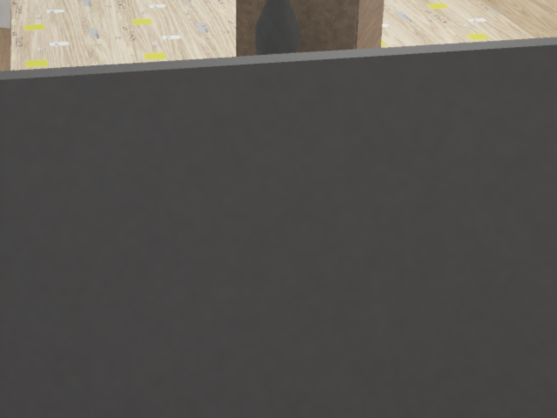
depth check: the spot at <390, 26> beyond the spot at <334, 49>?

yes

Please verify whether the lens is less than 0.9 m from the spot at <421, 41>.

no

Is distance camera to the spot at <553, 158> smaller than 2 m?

yes

